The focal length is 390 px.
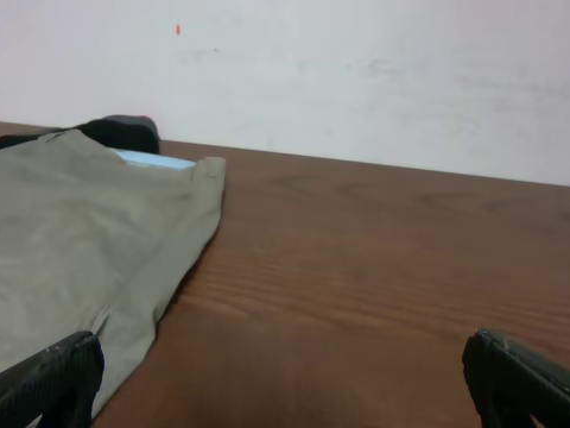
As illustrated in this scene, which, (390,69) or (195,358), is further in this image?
(390,69)

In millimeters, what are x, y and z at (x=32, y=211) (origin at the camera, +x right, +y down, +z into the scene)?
(-222, -3, 337)

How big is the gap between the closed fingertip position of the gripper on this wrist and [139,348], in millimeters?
218

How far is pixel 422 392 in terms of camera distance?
274mm

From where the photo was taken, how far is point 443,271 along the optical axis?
396mm

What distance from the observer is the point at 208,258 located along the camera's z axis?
1.243 ft

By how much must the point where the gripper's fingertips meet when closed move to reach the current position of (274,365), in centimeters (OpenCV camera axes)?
(-0.7, 7.8, 18.8)

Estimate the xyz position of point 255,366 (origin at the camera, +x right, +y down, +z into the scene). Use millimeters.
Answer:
(-21, 111, 281)

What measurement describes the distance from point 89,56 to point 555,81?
2.195 ft

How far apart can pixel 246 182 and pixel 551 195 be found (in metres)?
0.456

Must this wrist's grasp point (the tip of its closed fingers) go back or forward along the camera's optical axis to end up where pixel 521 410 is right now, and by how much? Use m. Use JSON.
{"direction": "back", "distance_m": 0.017}

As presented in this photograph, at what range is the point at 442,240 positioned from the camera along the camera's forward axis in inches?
17.47

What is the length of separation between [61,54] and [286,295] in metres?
0.510

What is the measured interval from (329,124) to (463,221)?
239mm

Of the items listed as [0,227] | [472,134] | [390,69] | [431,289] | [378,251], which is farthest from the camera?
[472,134]

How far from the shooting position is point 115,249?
322 mm

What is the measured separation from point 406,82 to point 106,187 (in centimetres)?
42.0

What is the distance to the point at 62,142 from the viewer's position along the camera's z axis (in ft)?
1.530

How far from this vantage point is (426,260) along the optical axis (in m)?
0.410

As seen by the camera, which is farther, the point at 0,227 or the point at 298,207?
the point at 298,207

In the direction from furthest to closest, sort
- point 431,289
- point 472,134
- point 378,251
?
point 472,134, point 378,251, point 431,289

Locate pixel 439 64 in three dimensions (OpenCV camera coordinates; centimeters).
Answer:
(21.5, -20.7, 53.2)

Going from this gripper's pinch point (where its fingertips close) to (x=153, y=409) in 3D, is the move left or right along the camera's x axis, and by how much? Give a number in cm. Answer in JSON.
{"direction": "left", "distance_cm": 8.4}

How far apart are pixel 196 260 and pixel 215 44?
339 millimetres

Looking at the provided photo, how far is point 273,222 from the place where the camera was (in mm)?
444

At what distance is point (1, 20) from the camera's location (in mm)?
556

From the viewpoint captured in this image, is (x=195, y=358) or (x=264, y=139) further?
(x=264, y=139)
